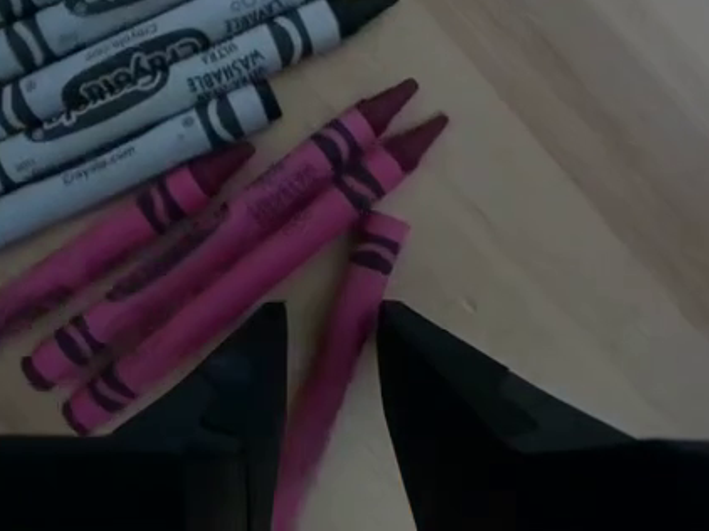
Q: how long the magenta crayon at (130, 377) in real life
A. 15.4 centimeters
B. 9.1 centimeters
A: B.
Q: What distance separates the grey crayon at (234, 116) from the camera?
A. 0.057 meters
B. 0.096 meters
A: B.
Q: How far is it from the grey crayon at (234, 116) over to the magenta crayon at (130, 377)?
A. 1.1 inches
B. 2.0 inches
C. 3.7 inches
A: B.
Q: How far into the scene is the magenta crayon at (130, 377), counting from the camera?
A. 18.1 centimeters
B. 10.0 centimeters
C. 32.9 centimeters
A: B.
